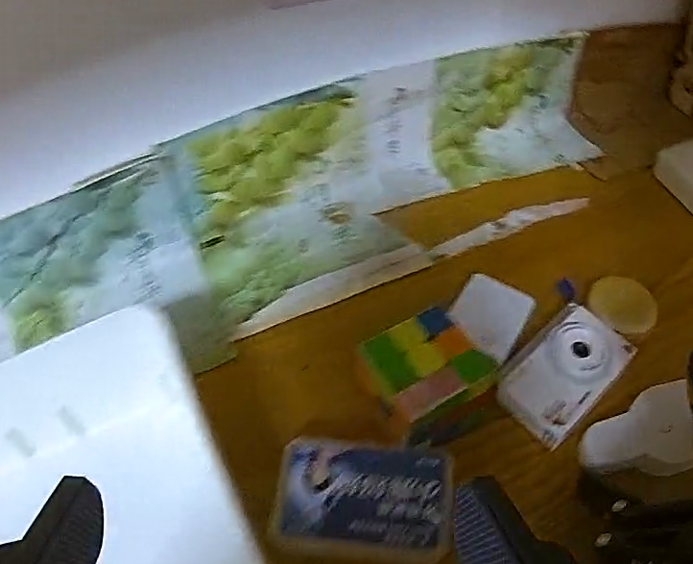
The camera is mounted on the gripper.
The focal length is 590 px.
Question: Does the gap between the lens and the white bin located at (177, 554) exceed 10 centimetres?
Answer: yes

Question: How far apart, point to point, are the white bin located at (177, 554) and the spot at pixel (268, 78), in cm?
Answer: around 30.0 centimetres

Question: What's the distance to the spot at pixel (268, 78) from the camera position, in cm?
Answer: around 37.2 centimetres

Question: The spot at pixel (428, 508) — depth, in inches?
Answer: around 10.8 inches

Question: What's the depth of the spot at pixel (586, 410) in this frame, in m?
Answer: around 0.324 metres

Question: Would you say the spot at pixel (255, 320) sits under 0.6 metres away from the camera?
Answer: yes

